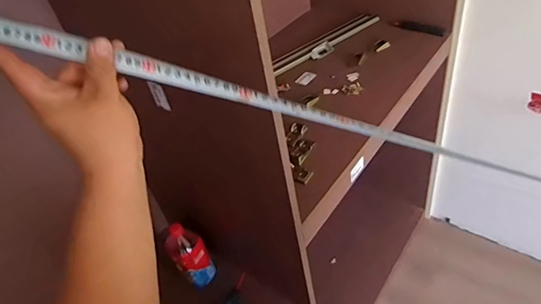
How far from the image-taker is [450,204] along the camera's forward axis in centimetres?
185.5

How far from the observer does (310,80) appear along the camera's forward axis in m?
1.15

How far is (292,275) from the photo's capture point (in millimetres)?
1132

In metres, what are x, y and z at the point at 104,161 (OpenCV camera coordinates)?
(-0.159, 0.009, 0.396)

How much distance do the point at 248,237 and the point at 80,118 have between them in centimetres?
83.2

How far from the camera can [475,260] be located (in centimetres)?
161.0

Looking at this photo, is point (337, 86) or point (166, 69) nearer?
point (166, 69)

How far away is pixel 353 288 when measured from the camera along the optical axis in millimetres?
1592

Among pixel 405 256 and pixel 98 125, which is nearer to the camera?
pixel 98 125

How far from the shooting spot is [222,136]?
3.804ft

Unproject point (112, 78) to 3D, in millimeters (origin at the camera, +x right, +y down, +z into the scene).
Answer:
(-151, -71, 392)

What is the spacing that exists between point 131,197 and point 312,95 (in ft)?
2.42

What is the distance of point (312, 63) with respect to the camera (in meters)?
1.21

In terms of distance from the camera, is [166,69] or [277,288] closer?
[166,69]

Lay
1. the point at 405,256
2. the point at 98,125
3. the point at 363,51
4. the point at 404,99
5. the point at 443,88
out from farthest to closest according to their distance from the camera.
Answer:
the point at 405,256 > the point at 443,88 > the point at 363,51 > the point at 404,99 > the point at 98,125

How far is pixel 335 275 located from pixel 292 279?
20.88 inches

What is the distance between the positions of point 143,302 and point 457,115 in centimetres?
130.7

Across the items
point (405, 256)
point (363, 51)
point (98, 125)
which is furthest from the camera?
point (405, 256)

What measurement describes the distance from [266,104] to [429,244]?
5.032 feet

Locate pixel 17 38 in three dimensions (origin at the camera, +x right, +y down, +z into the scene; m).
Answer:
(-0.247, -0.112, 0.403)

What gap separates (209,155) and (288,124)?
0.27 meters

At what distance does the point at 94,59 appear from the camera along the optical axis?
0.39 metres

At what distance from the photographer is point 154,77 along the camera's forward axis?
40.4cm
